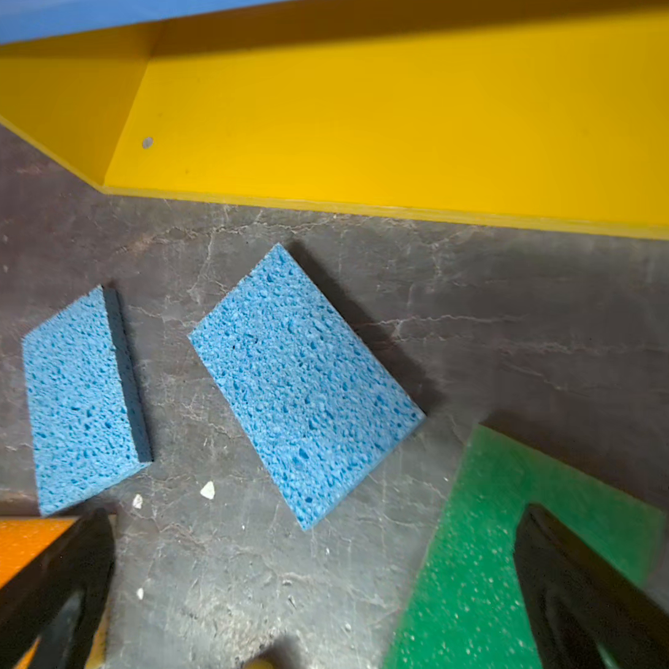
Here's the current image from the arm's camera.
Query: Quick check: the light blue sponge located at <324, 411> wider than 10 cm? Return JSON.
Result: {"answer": false}
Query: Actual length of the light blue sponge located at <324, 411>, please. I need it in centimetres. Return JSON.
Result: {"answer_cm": 12.1}
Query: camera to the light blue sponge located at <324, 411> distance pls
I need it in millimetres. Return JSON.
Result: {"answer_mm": 207}
